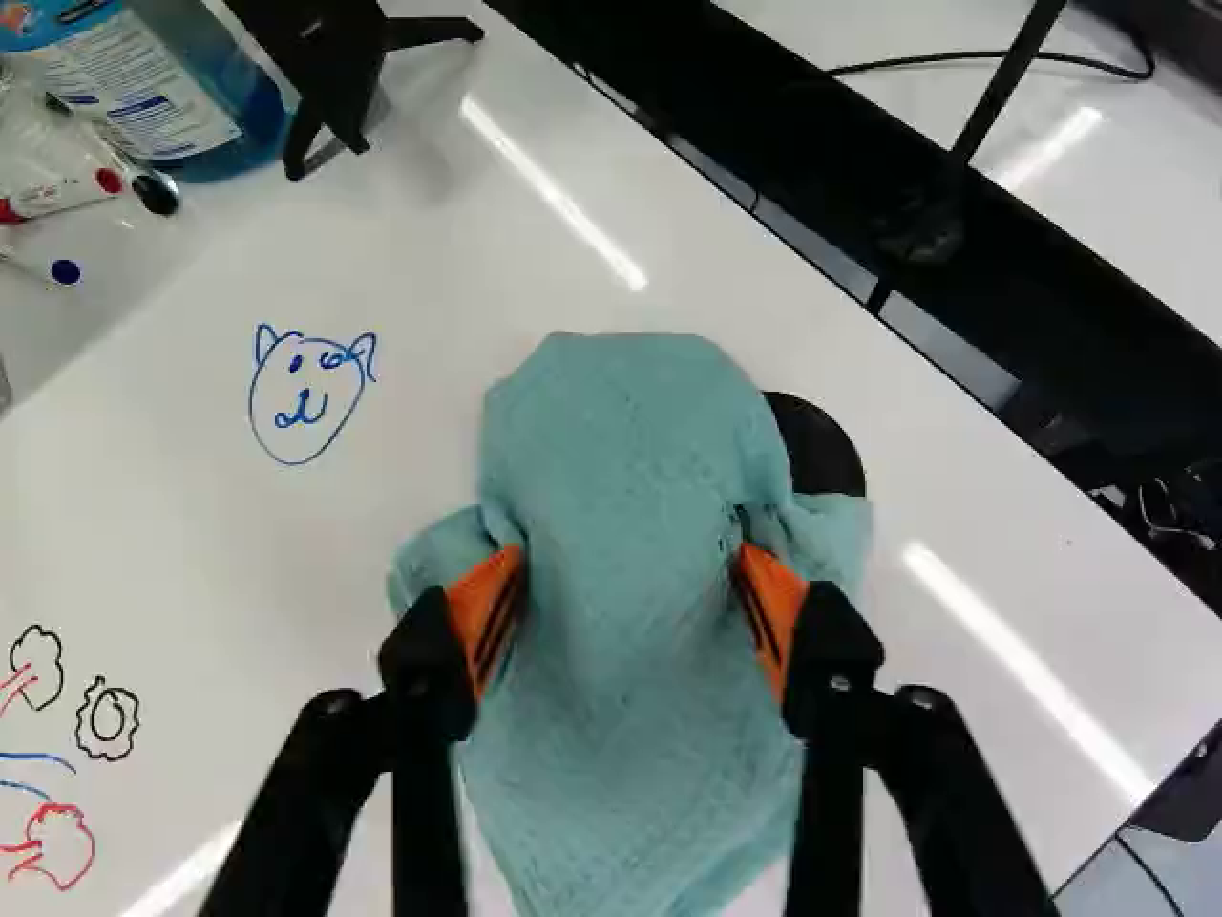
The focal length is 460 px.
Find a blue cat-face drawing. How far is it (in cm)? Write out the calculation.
Location: (308, 400)
Opposite edges: (306, 462), (315, 336)
Apparent span = √((315 - 306)² + (462 - 336)²) = 126 px
Real span ≈ 7.5 cm
Distance = focal length · real span / apparent span = 460 · 7.5 / 126 = 27.4 cm
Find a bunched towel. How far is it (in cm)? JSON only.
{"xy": [631, 449], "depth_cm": 18.3}
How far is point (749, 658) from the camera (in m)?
0.175
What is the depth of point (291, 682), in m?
0.223
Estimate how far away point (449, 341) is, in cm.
24.9
